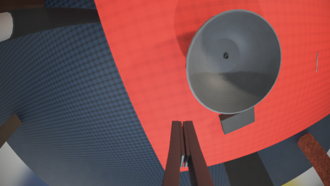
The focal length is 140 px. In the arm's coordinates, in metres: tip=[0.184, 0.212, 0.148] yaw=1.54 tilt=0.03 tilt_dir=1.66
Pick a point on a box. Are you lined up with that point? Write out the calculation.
Box: pixel (236, 120)
Where the gripper would land: (171, 59)
Offset right in the image ≈ 0.164 m
Offset up in the image ≈ -0.140 m
Image right, in the arm's axes = (cos(yaw), sin(yaw)) = (cos(1.54), sin(1.54)) = (0.031, 1.000)
Image up, in the arm's axes = (-sin(yaw), cos(yaw)) = (-1.000, 0.031)
Move = offset right × image right + offset up × image up = 0.164 × (0.031, 1.000) + (-0.140) × (-1.000, 0.031) = (0.145, 0.160) m
New position = tip + move = (0.184, 0.212) + (0.145, 0.160) = (0.329, 0.372) m
Length of the move = √(0.145² + 0.160²) = 0.216 m
Lined up (within 0.02 m)? 0.216 ≥ 0.02, so no
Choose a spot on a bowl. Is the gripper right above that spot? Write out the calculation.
Bowl: pixel (243, 64)
Where the gripper would land: (171, 59)
Offset right in the image ≈ 0.153 m
Offset up in the image ≈ -0.002 m
Image right, in the arm's axes = (cos(yaw), sin(yaw)) = (cos(1.54), sin(1.54)) = (0.031, 1.000)
Image up, in the arm's axes = (-sin(yaw), cos(yaw)) = (-1.000, 0.031)
Move = offset right × image right + offset up × image up = 0.153 × (0.031, 1.000) + (-0.002) × (-1.000, 0.031) = (0.007, 0.153) m
New position = tip + move = (0.184, 0.212) + (0.007, 0.153) = (0.191, 0.365) m
Length of the move = √(0.007² + 0.153²) = 0.153 m
Lined up (within 0.02 m)? 0.153 ≥ 0.02, so no
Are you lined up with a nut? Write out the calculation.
Nut: pixel (227, 57)
Where the gripper would land: (171, 59)
Offset right in the image ≈ 0.114 m
Offset up in the image ≈ 0.012 m
Image right, in the arm's axes = (cos(yaw), sin(yaw)) = (cos(1.54), sin(1.54)) = (0.031, 1.000)
Image up, in the arm's axes = (-sin(yaw), cos(yaw)) = (-1.000, 0.031)
Move = offset right × image right + offset up × image up = 0.114 × (0.031, 1.000) + 0.012 × (-1.000, 0.031) = (-0.008, 0.114) m
New position = tip + move = (0.184, 0.212) + (-0.008, 0.114) = (0.176, 0.326) m
Length of the move = √((-0.008)² + 0.114²) = 0.114 m
Lined up (within 0.02 m)? 0.114 ≥ 0.02, so no
